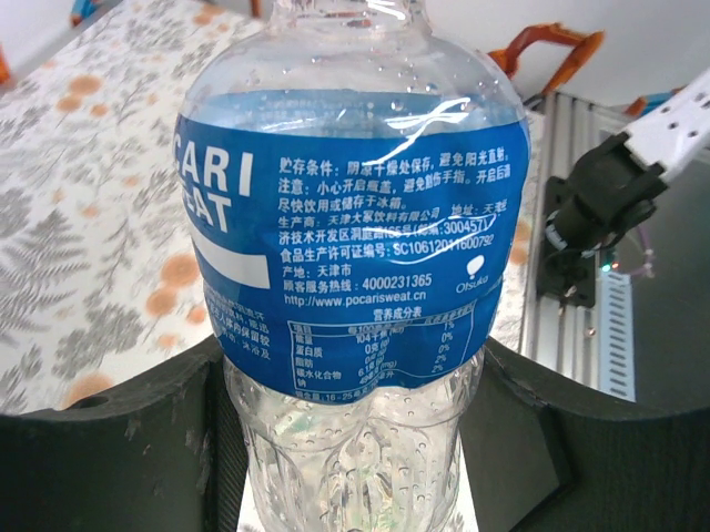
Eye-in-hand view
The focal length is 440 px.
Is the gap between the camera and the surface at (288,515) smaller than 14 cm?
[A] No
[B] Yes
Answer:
B
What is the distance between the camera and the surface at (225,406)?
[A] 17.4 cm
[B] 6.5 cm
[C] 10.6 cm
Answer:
C
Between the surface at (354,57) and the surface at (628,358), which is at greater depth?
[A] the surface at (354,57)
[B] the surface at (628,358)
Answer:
B
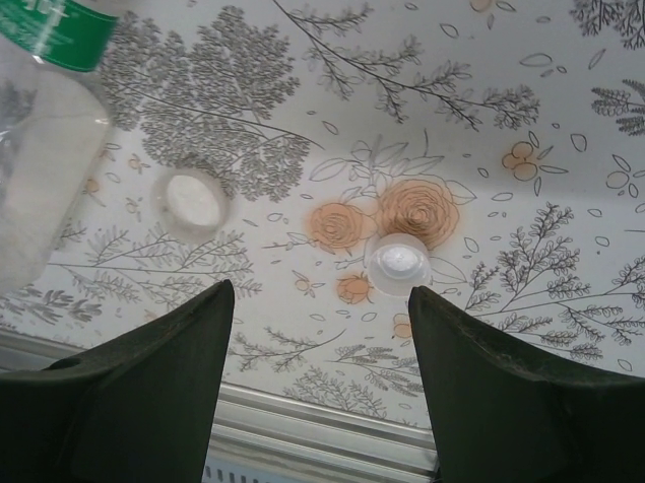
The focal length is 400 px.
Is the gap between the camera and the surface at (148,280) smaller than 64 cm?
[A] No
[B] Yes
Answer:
B
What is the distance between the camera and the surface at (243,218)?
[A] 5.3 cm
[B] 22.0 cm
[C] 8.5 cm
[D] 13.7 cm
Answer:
B
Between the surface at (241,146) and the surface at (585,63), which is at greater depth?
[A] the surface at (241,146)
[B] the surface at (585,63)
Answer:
A
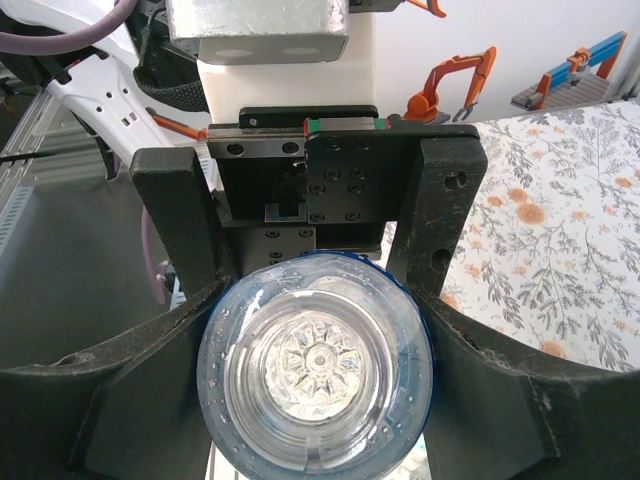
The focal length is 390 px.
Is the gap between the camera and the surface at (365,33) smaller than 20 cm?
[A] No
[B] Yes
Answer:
B
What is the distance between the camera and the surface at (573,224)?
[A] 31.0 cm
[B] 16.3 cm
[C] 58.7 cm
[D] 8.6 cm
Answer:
C
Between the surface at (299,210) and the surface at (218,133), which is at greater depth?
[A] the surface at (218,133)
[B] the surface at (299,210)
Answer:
B
